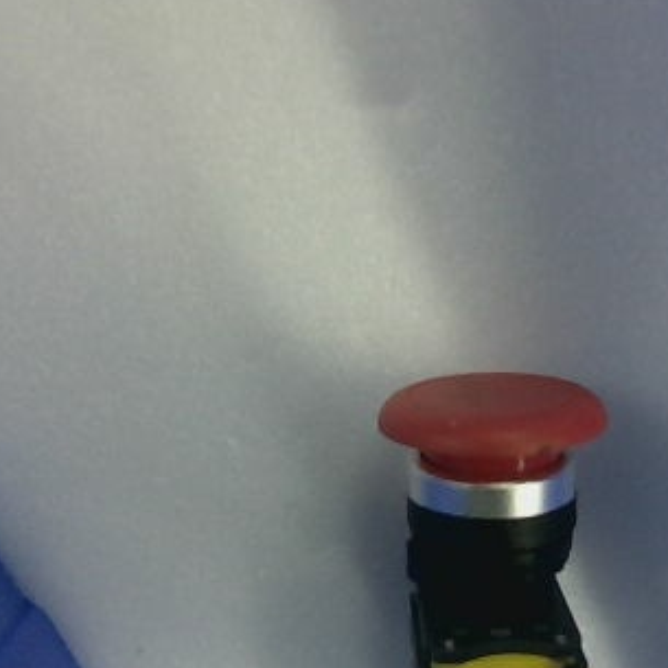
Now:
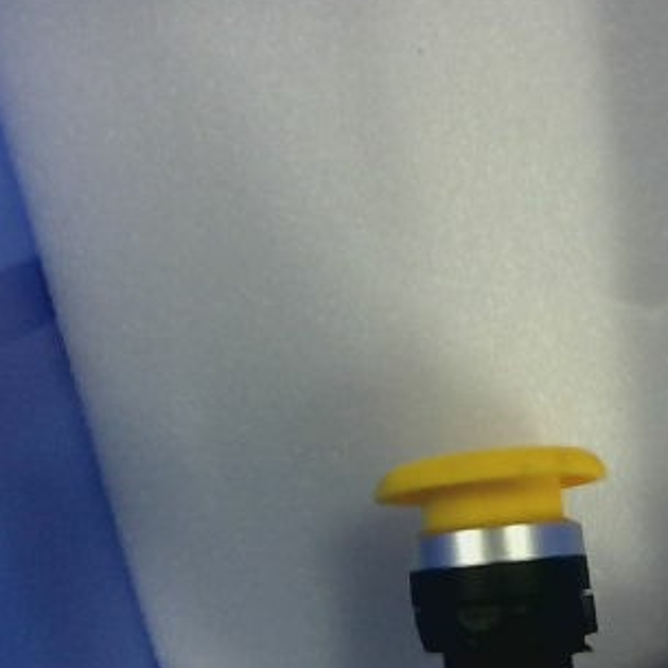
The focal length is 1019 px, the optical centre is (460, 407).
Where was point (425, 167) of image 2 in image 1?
[132, 20]
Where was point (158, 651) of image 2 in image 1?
[19, 579]
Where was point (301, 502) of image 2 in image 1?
[112, 392]
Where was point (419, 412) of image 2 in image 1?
[201, 271]
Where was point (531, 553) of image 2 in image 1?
moved
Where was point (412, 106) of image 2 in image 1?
out of view
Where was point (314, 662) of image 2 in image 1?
[175, 554]
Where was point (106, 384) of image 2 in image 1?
out of view
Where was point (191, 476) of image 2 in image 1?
out of view
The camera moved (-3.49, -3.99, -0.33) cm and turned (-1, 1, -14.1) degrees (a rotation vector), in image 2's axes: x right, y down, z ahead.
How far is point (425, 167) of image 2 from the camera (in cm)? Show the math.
Match in image 1: (132, 20)
Lens distortion: small
Without the rotation = (132, 20) rotated by (1, -1, 14.1) degrees = (218, -74)
Disparity in y = -74 - 167 = -241 px
Pixels from centre = -74 - 407 = -481 px
Depth = (focal length × move down - pixels from centre × move ahead) / disparity = (1019 × (-3.99) - (-481) × (-0.33)) / (-241) = (-4065.81 - 158.73) / (-241) = -4224.54 / (-241) = 17.5 cm
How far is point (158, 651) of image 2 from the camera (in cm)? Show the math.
Match in image 1: (19, 579)
Lens distortion: small
Without the rotation = (19, 579) rotated by (1, -1, 14.1) degrees = (-28, 447)
Disparity in y = 447 - 651 = -204 px
Pixels from centre = 447 - 407 = 40 px
Depth = (focal length × move down - pixels from centre × move ahead) / disparity = (1019 × (-3.99) - 40 × (-0.33)) / (-204) = (-4065.81 - (-13.2)) / (-204) = -4052.61 / (-204) = 19.9 cm
